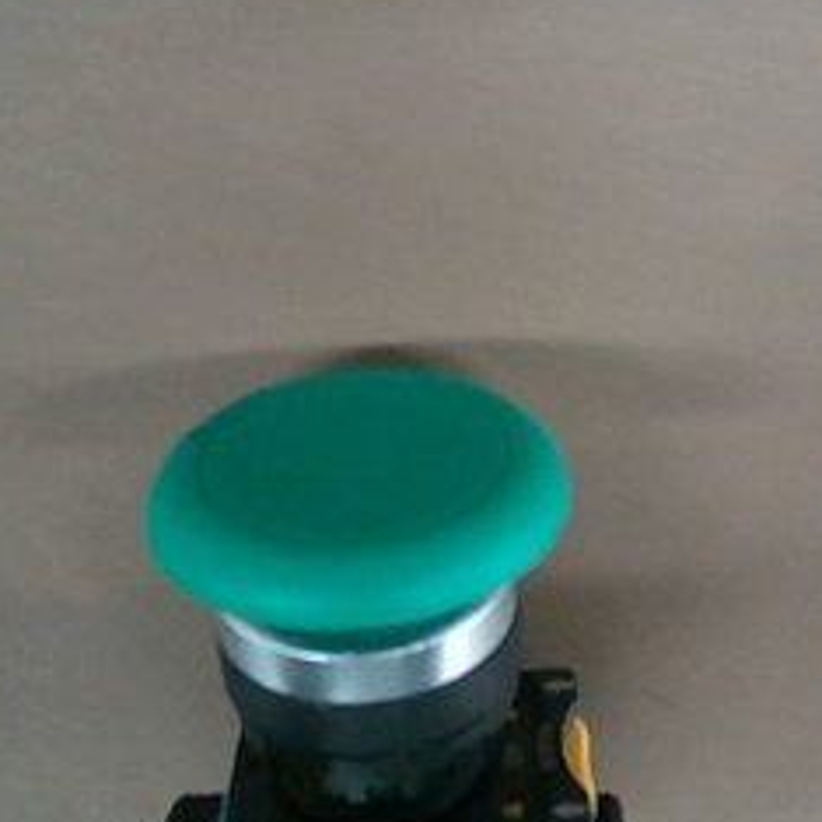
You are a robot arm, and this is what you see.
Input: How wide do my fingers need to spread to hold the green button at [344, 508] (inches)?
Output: 1.5
